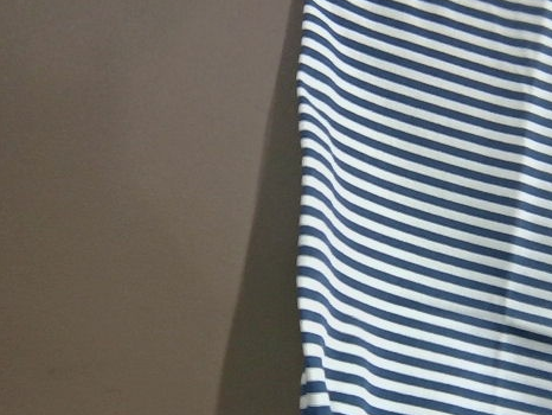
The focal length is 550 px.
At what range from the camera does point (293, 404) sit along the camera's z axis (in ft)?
0.59

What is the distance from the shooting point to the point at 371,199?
189 millimetres

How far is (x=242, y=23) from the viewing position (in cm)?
19.4

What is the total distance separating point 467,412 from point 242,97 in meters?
0.13

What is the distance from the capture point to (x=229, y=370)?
0.596 ft

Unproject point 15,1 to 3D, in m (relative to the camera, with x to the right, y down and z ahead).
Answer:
(-0.088, -0.070, 0.195)

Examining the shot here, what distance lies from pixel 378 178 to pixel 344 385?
7.1 centimetres

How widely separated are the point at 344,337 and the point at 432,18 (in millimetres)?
116

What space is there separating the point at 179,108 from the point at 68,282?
2.72 inches

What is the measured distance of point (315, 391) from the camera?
0.16 m

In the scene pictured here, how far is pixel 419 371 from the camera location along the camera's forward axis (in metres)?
0.18

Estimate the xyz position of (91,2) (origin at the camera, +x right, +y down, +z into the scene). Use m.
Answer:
(-0.063, -0.070, 0.195)

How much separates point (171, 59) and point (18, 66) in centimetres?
5.1

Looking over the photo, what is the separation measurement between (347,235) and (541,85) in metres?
0.09

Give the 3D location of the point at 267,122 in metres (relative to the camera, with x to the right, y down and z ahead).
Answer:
(-0.003, -0.029, 0.191)

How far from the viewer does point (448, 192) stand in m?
0.19

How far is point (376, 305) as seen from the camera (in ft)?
0.60

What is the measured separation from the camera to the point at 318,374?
0.17 m
